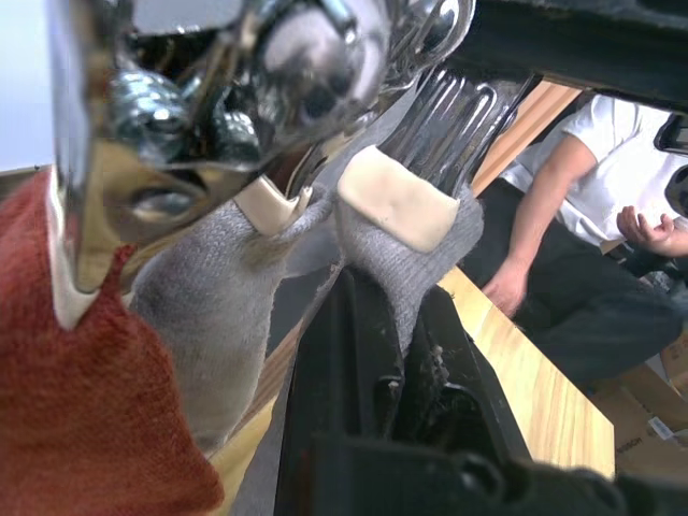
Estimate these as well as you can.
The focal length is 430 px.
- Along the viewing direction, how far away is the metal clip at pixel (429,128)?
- 0.078 meters.
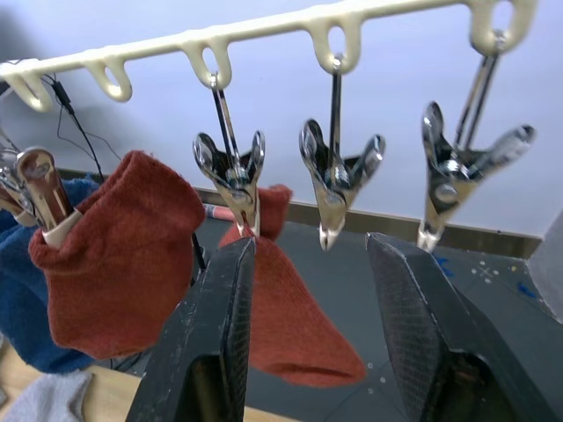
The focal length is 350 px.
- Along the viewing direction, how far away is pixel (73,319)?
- 0.202 meters.
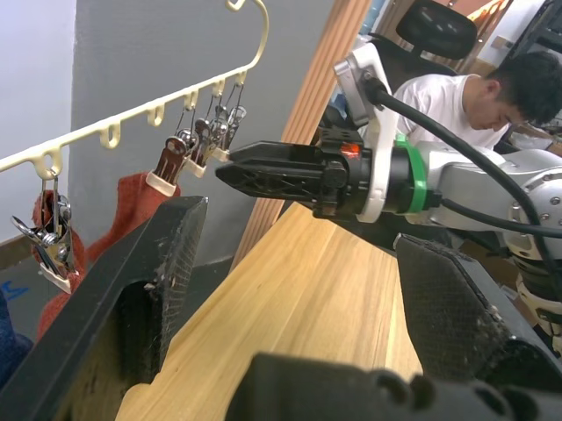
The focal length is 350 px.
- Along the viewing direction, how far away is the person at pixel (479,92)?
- 1.030 meters.
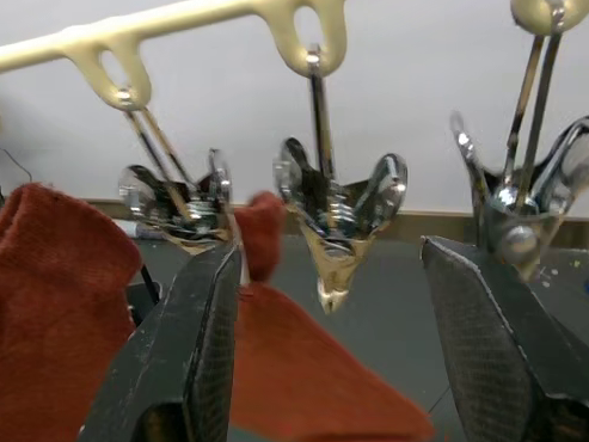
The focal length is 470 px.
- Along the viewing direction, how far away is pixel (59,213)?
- 0.160 meters.
